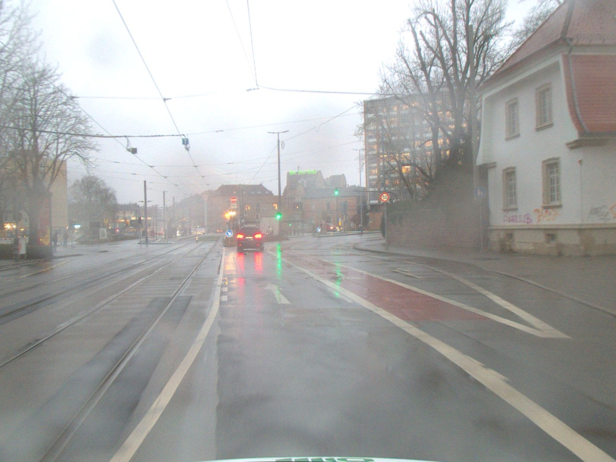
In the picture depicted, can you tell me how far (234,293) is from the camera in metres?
59.2

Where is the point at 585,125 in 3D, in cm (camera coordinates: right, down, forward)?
(1047, -381, 2378)

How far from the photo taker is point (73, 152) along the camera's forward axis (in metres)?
43.7

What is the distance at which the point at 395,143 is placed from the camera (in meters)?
40.9

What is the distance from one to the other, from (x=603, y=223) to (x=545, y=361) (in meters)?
18.7

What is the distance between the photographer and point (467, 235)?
32.7 m

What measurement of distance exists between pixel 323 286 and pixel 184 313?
5264 millimetres

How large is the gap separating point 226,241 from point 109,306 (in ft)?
140

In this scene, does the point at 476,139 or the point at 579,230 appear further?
the point at 476,139

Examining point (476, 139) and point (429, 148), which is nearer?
point (476, 139)

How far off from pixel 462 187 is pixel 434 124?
8169 mm

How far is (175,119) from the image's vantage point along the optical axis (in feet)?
102

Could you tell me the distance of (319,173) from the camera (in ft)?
136

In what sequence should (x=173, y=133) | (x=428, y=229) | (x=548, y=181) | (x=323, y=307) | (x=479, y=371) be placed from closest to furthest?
(x=479, y=371) → (x=323, y=307) → (x=548, y=181) → (x=173, y=133) → (x=428, y=229)

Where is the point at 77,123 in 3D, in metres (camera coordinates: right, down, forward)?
(-15.30, -6.80, 40.85)

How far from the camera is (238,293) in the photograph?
194ft

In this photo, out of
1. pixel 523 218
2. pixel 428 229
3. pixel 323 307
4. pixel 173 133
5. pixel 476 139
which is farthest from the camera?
pixel 428 229

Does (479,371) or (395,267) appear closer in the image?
(479,371)

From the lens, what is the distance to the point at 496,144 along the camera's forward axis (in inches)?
1250

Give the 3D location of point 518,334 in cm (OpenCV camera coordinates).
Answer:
(309, 144, 921)

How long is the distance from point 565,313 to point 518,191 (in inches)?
845

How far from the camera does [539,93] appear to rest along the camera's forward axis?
27.3 m

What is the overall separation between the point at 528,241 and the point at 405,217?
16.7 m
